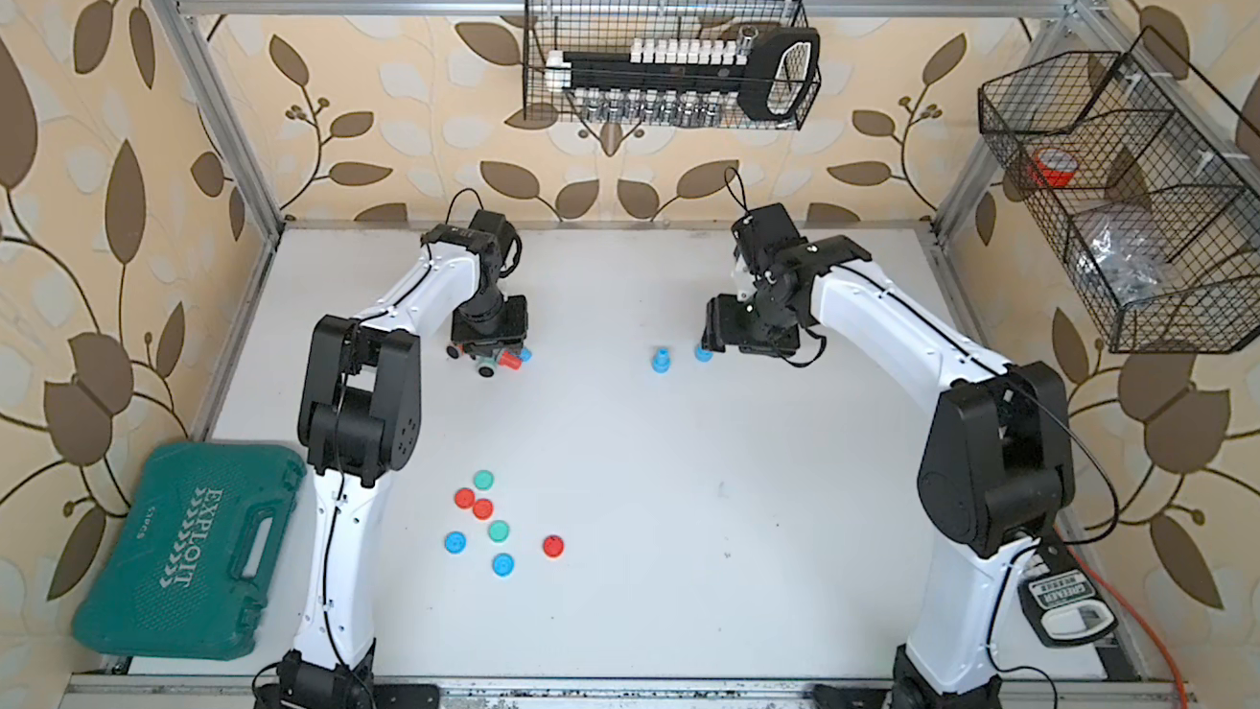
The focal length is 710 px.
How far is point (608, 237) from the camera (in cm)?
123.0
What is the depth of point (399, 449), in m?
0.615
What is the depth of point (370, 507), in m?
0.625
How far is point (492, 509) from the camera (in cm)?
91.5
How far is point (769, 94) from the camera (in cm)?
87.6
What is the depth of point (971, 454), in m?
0.505
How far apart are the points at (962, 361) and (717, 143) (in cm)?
66.0
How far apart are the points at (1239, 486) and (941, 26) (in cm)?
64.7
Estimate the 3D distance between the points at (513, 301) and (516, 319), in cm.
2.8
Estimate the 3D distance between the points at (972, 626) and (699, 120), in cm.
61.8
